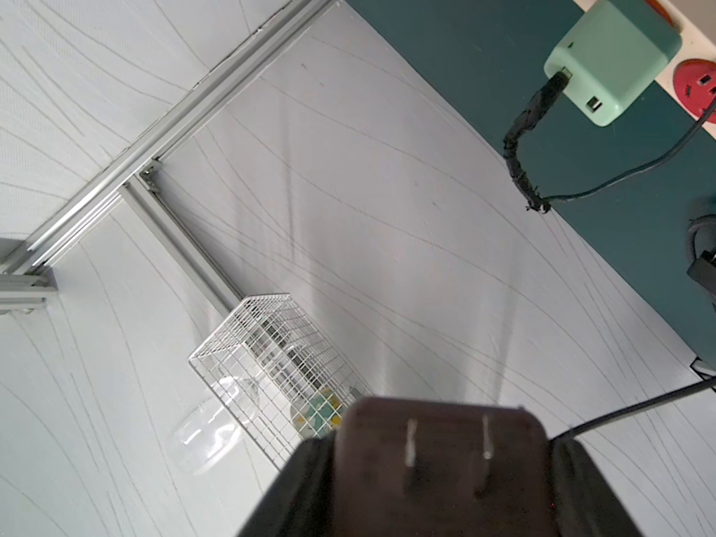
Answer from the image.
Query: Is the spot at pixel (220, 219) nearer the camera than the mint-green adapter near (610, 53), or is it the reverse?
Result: The closer one is the mint-green adapter near (610, 53).
